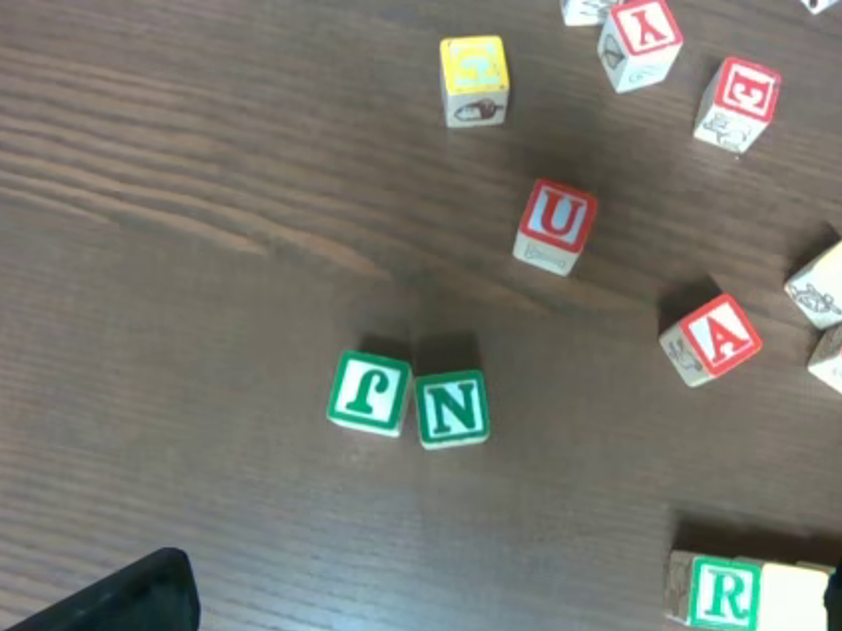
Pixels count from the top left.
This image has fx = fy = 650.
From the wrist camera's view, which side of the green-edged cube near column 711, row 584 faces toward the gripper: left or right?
left

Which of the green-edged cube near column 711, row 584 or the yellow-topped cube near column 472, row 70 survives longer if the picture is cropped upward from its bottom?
the yellow-topped cube

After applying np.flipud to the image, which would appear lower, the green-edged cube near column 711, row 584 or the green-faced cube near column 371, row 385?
the green-faced cube

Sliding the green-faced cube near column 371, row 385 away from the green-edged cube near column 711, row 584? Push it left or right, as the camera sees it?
left

